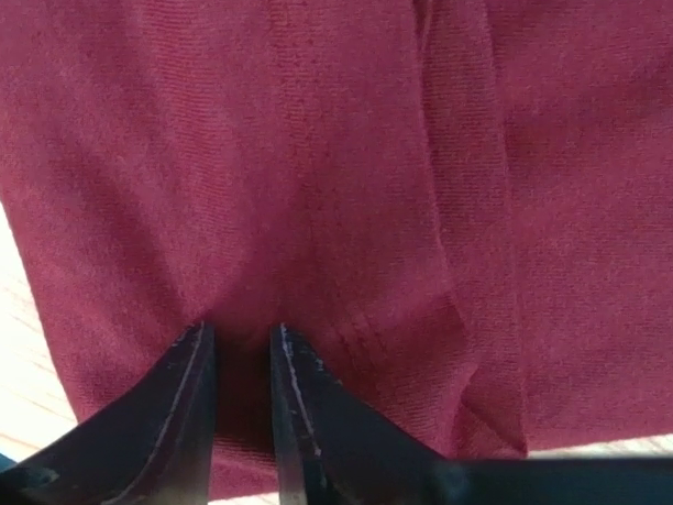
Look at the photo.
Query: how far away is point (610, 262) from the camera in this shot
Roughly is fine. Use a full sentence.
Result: The range from the camera to point (610, 262) is 15 cm.
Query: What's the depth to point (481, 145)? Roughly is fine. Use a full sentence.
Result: Seen from the camera, point (481, 145) lies at a depth of 14 cm.
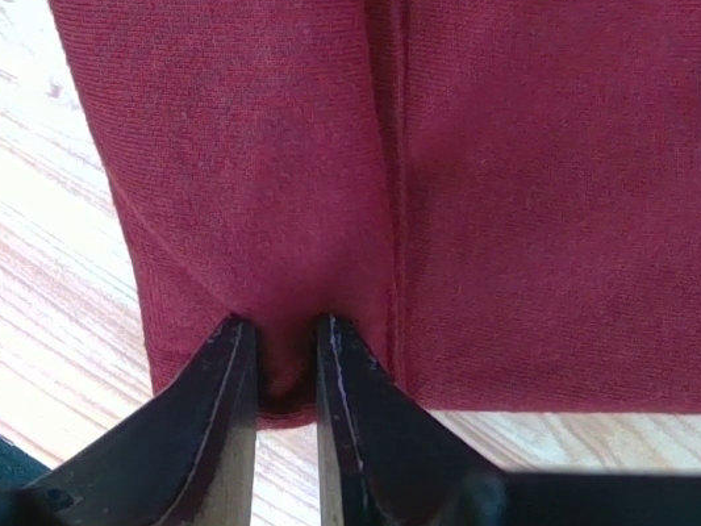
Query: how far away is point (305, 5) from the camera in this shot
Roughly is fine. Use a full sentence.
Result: The range from the camera to point (305, 5) is 12 cm.
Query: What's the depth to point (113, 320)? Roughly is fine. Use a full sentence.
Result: Seen from the camera, point (113, 320) lies at a depth of 17 cm.
